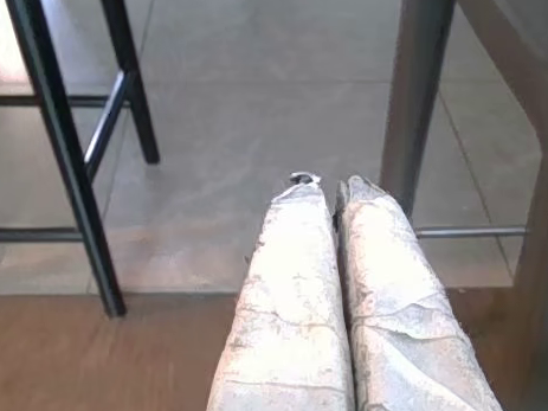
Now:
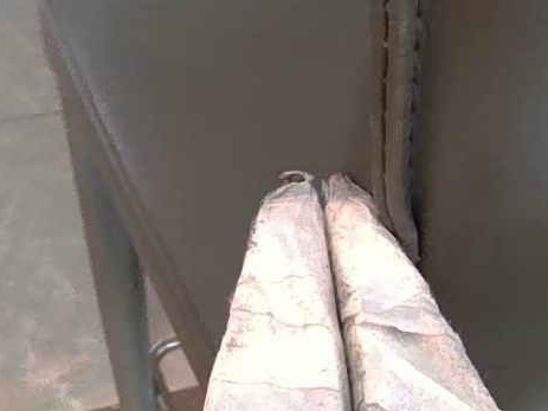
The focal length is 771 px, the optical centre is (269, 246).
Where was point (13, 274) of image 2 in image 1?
[253, 188]
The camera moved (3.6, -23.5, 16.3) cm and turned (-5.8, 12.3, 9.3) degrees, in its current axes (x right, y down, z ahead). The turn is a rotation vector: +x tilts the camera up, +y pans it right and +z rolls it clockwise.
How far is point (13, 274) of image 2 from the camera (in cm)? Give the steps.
Same point in image 1: (253, 188)
Lens distortion: small
Without the rotation = (253, 188) rotated by (5.8, -12.3, -9.3) degrees = (67, 123)
Disparity in y = 123 - 274 = -151 px
Pixels from centre = 123 - 246 = -123 px
Depth = (focal length · move down - pixels from centre · move ahead) / disparity = (771 · (-23.5) - (-123) · 16.3) / (-151) = (-18118.5 - (-2004.9)) / (-151) = -16113.6 / (-151) = 106.7 cm
